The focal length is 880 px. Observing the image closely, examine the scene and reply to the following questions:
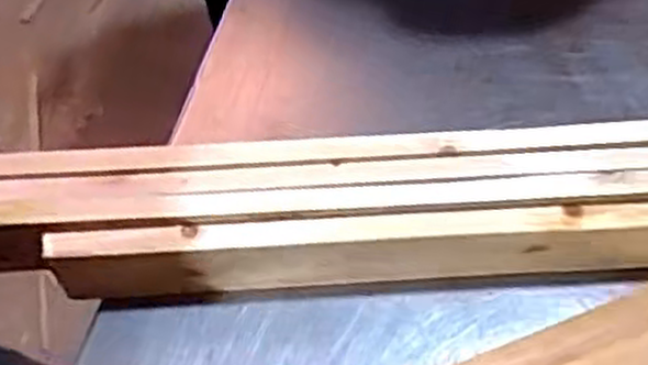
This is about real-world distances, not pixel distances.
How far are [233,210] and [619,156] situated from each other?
8.86 inches

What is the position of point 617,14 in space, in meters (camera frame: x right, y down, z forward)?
(0.216, -0.123, 0.628)

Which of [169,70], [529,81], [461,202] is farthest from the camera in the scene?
[169,70]

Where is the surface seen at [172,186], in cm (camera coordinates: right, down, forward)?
(-8.6, 0.2, 51.3)

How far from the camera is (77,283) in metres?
0.529

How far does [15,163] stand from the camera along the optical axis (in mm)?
529

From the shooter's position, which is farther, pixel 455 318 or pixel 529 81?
pixel 529 81

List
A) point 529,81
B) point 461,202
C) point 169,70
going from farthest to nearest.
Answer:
point 169,70 > point 529,81 > point 461,202

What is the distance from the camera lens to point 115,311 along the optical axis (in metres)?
0.542

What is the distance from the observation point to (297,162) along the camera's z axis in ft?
1.692

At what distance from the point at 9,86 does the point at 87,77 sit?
0.522ft

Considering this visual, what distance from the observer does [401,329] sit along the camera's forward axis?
20.41 inches

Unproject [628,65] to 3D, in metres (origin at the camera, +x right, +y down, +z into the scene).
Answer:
(0.214, -0.082, 0.601)

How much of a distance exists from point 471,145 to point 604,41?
0.170 m

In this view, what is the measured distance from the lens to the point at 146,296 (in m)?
0.542

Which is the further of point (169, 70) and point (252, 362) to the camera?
point (169, 70)

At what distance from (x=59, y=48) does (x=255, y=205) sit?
128.2 centimetres

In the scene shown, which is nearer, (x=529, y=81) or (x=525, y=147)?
(x=525, y=147)

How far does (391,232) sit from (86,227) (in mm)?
170

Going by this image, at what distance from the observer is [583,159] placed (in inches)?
19.71

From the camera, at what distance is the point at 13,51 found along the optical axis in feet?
5.589

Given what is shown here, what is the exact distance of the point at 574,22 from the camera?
63.3 centimetres

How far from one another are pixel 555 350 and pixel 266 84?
619mm
